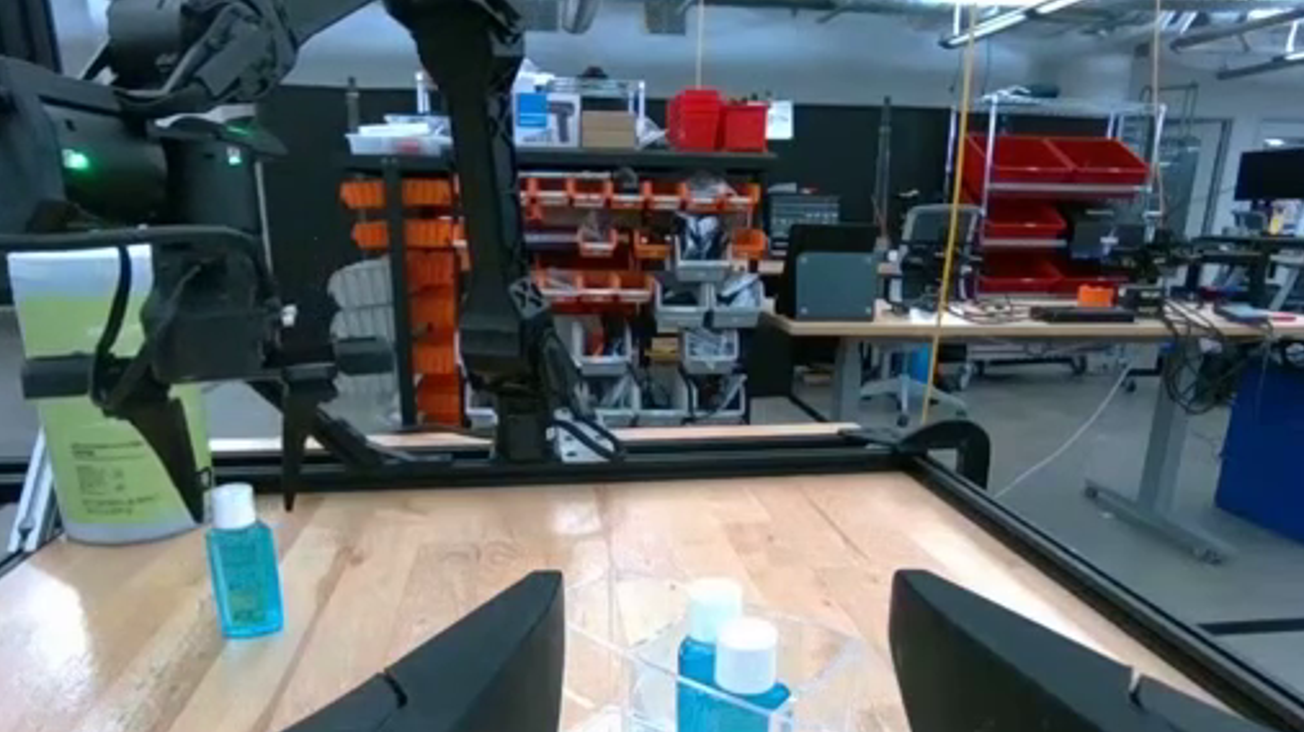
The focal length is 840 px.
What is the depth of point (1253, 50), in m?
5.199
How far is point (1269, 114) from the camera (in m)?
5.243
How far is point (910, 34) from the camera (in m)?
5.102
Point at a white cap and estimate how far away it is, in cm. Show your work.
Pixel: (743, 661)
Edges: (746, 617), (746, 694)
Apparent span = 694 − 617 = 77 px
Real span ≈ 2.9 cm
Depth = focal length × real span ÷ apparent span = 840 × 2.9 ÷ 77 = 31.6 cm
